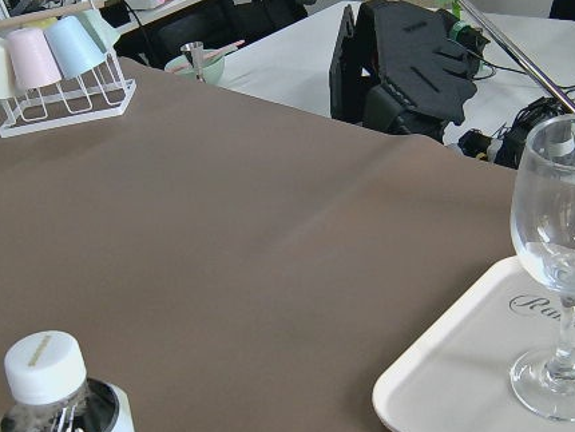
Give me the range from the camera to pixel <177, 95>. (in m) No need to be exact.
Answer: Around 1.08 m.
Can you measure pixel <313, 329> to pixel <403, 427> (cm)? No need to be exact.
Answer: Around 13 cm.
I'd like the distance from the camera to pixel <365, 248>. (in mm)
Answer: Around 622 mm.
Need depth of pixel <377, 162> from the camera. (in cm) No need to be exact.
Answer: Around 76 cm.
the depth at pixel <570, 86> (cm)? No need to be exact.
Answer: Around 106 cm.
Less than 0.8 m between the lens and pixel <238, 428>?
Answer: Yes.
